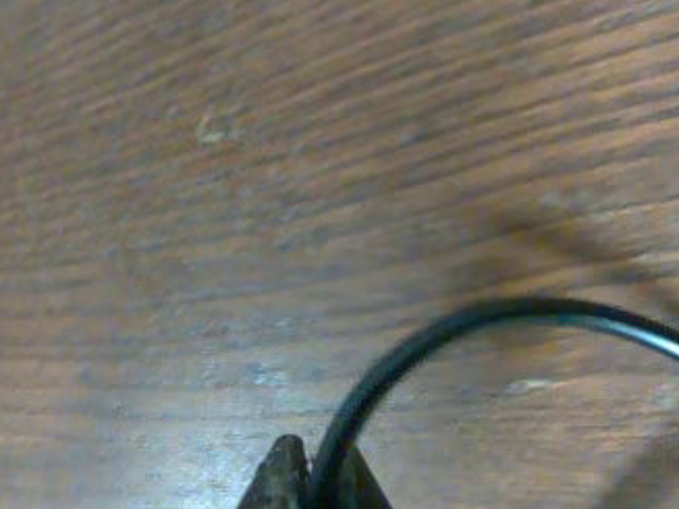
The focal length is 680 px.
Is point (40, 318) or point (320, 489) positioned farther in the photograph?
point (40, 318)

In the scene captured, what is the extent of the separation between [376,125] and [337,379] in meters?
0.046

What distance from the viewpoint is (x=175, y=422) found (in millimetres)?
142

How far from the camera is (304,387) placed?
125 mm

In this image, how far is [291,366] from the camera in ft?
0.410

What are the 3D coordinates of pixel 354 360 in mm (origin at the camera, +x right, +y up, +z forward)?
(2, -18, 119)

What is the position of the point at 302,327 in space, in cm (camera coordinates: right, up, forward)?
(-0.7, -1.3, 12.2)

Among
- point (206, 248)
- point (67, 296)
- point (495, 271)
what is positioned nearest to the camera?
point (495, 271)

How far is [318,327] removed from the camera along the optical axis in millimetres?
120

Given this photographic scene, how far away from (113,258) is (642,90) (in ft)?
0.336

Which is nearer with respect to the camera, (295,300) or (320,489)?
(320,489)

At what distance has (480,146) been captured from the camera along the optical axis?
100 millimetres

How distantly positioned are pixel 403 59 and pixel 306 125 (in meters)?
0.020

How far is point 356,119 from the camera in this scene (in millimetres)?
107

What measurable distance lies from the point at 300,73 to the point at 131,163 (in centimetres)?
4.1

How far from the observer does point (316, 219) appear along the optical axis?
0.378 feet

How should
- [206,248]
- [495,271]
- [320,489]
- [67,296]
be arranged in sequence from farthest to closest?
[67,296] → [206,248] → [495,271] → [320,489]

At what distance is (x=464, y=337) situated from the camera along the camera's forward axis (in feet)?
0.353

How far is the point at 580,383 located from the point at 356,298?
0.038 m

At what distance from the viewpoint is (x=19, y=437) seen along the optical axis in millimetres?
168

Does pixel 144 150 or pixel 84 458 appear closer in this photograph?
pixel 144 150

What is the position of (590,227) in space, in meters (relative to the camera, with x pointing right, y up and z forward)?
(0.036, 0.004, 0.096)

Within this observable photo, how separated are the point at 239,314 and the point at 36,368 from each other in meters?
0.063
